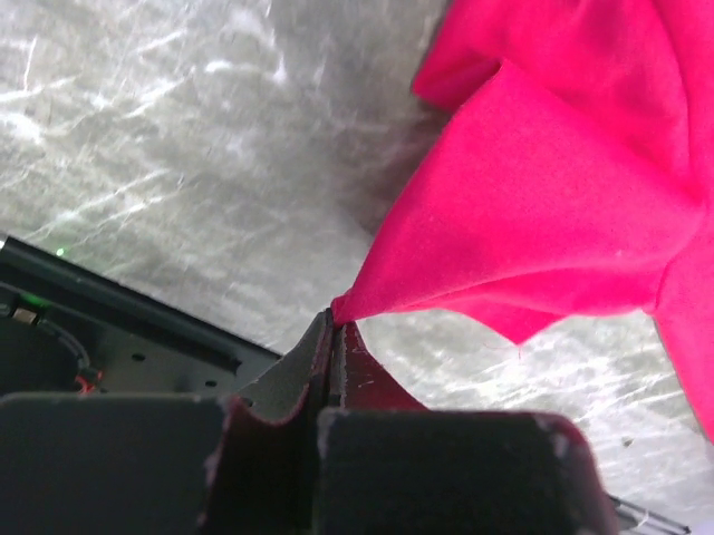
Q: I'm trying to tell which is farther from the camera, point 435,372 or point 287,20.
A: point 435,372
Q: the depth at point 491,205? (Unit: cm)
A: about 15.5 centimetres
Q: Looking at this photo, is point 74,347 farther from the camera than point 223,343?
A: nope
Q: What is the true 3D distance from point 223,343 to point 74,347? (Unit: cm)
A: about 6.5 centimetres
